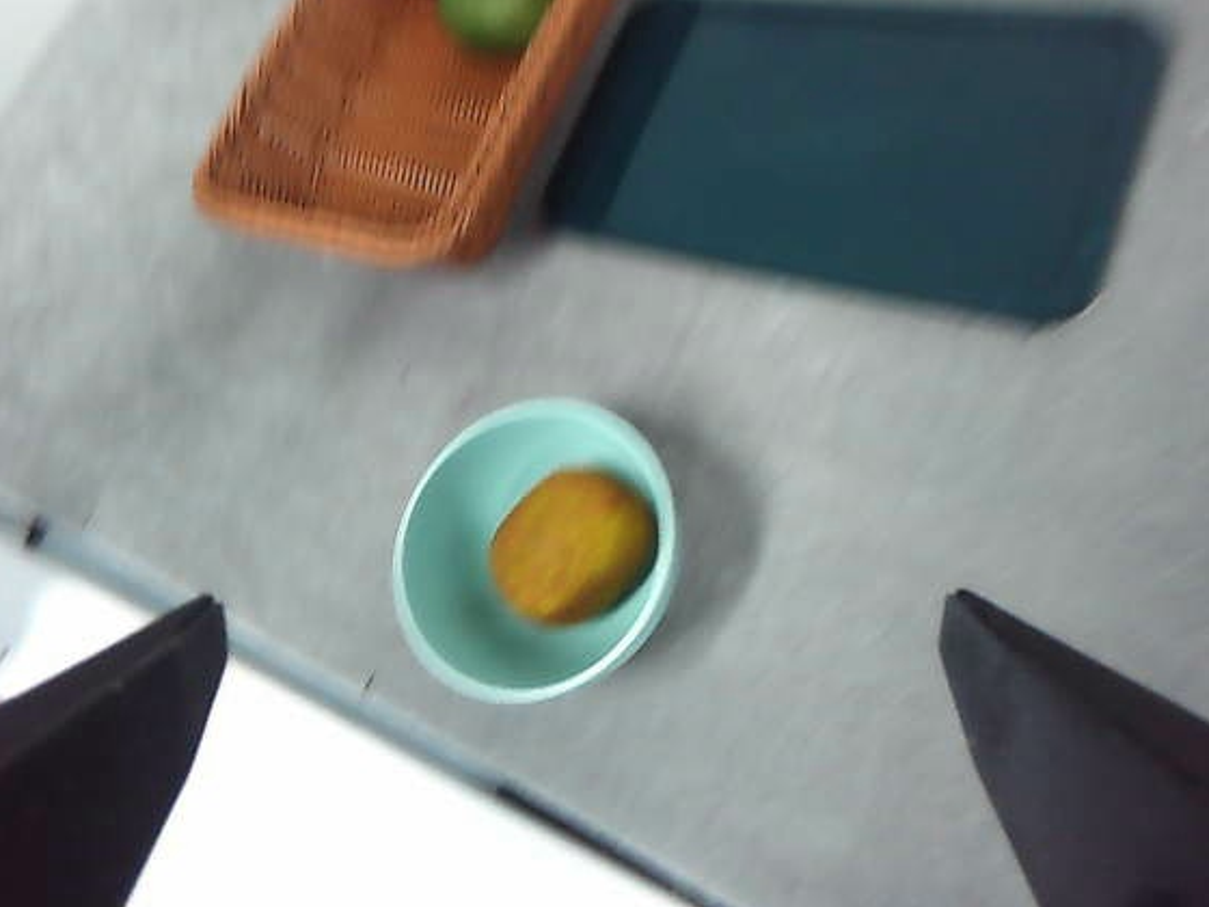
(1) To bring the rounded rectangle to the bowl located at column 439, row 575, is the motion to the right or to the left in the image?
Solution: left
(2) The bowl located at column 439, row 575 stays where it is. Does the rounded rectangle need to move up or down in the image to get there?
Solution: down
